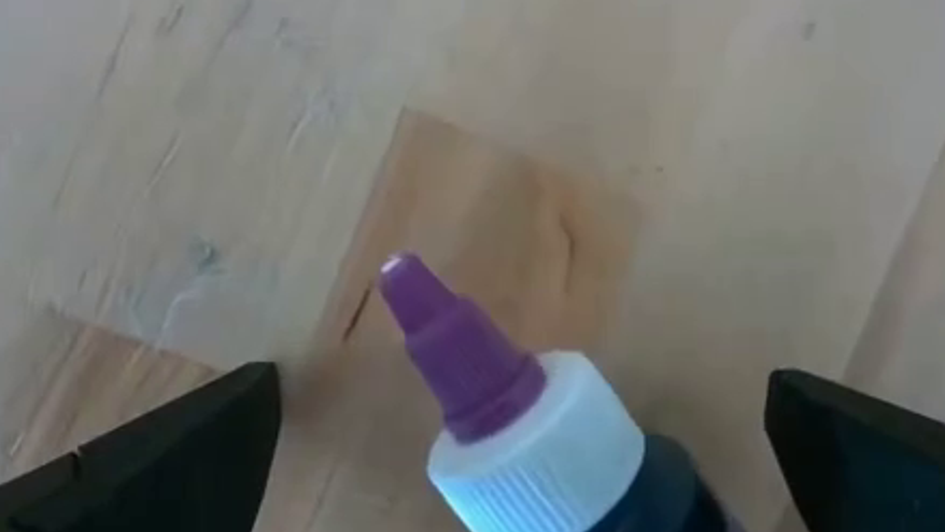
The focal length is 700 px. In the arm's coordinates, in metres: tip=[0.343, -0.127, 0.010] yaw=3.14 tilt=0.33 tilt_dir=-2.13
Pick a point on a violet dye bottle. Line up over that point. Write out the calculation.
Violet dye bottle: pixel (597, 505)
Going straight down, the gripper lands at: (527, 395)
Offset right in the image: about 0.002 m
Offset up in the image: about -0.007 m
Image right, in the arm's axes = (cos(yaw), sin(yaw)) = (cos(3.14), sin(3.14)) = (-1.000, 0.002)
Image up, in the arm's axes = (-sin(yaw), cos(yaw)) = (-0.002, -1.000)
Move = offset right * image right + offset up * image up = 0.002 * (-1.000, 0.002) + (-0.007) * (-0.002, -1.000) = (-0.002, 0.007) m
Target = tip + move = (0.343, -0.127) + (-0.002, 0.007) = (0.341, -0.120) m
Length of the move = sqrt((-0.002)^2 + 0.007^2) = 0.007 m
Lined up before moving (within 0.02 m)? 0.007 < 0.02, so yes
